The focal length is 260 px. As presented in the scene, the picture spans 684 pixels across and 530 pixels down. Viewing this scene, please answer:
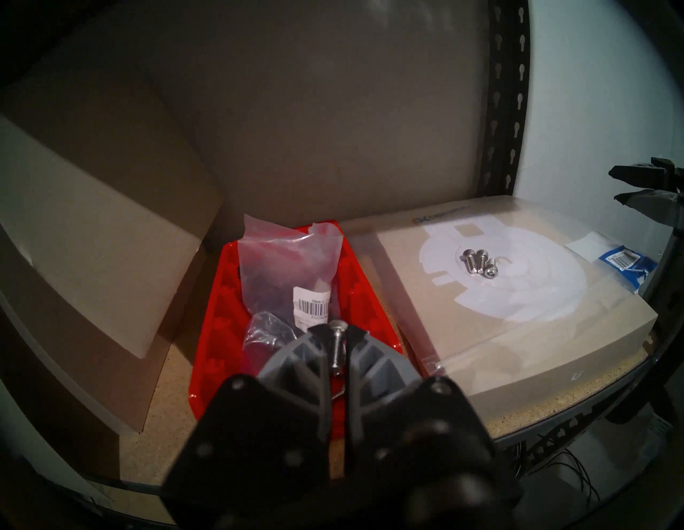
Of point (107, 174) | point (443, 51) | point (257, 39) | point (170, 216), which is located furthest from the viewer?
point (443, 51)

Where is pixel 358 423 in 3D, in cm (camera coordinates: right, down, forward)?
(0.5, 4.3, 6.6)

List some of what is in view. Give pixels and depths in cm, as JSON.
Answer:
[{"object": "rack shelf", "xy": [170, 419], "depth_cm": 17.3}, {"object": "flat tan box", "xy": [518, 326], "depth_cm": 15.2}, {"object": "red case", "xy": [217, 326], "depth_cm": 15.0}]

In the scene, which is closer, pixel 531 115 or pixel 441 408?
pixel 441 408

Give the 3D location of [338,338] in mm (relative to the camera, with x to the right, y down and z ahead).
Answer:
(-1, 34, 119)

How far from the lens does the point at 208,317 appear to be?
152 millimetres

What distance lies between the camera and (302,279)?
16.0 cm

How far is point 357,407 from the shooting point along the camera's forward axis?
7.2 centimetres

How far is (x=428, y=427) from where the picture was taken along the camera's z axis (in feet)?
0.200

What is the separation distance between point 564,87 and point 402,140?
0.289m

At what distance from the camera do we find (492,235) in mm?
239

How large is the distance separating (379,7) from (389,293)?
31.7 cm

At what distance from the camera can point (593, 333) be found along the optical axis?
13.5 cm

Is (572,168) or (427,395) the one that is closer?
(427,395)

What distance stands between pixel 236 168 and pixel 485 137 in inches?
13.66

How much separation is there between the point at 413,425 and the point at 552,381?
131 mm

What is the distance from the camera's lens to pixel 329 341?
115 mm

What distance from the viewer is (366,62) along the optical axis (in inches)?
11.05
